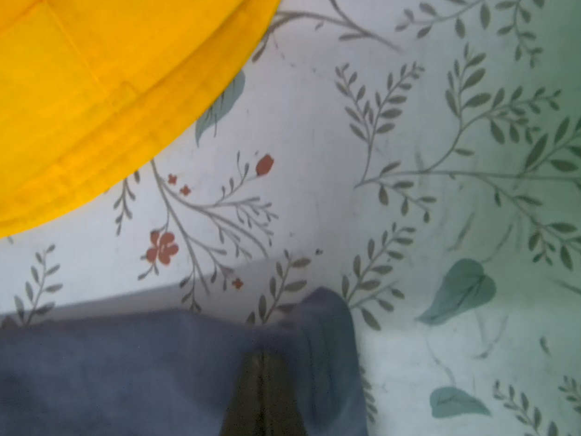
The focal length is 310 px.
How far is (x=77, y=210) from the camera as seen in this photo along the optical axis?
0.391 ft

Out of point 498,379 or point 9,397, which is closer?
point 9,397

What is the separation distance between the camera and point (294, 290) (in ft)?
0.414

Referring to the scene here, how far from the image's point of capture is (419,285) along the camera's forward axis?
12.9 centimetres

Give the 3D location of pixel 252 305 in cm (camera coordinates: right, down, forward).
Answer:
(-1.5, 3.2, 12.5)

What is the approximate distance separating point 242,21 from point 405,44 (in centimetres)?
6.6

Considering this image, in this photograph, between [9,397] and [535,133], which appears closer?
[9,397]

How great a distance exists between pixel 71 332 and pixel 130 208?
4.8 centimetres

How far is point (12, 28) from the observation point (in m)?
0.098

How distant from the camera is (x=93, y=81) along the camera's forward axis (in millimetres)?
104

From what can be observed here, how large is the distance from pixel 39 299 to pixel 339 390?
0.121m

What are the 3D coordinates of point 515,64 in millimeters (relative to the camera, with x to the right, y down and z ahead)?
(89, -58, 129)

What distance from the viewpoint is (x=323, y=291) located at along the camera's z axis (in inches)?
4.98

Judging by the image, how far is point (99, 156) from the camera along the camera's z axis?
0.373ft

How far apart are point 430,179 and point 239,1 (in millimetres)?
96

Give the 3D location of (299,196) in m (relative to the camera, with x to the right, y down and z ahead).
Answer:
(0.003, -0.008, 0.125)

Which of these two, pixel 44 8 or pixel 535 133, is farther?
pixel 535 133

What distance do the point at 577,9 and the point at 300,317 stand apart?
15.8 centimetres

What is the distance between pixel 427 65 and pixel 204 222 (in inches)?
4.20

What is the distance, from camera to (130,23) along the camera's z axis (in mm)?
104

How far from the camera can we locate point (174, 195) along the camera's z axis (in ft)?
0.399
